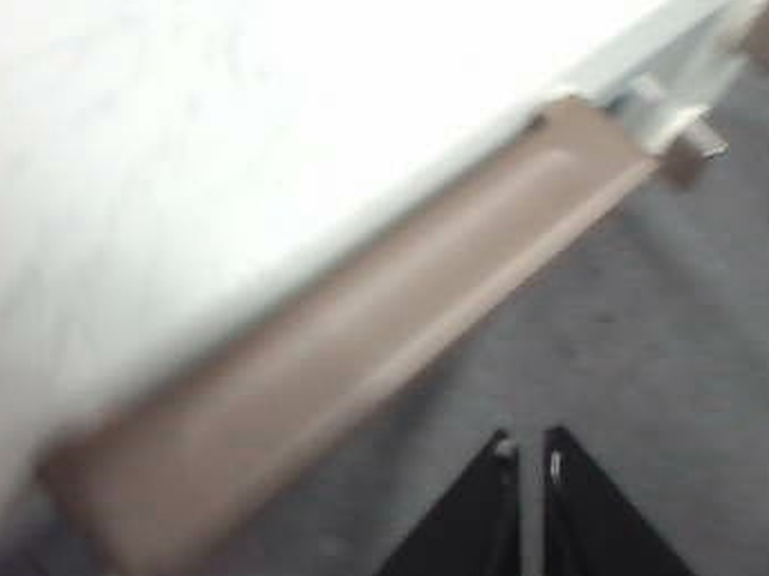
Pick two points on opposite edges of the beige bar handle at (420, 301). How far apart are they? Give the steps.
Real size ≈ 13.3 cm
Edges: (86, 532), (640, 150)
Size in pixels = √((640 - 86)² + (532 - 150)²) = 673 px
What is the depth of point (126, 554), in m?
0.158
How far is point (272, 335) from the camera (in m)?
0.183
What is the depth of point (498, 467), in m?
0.107
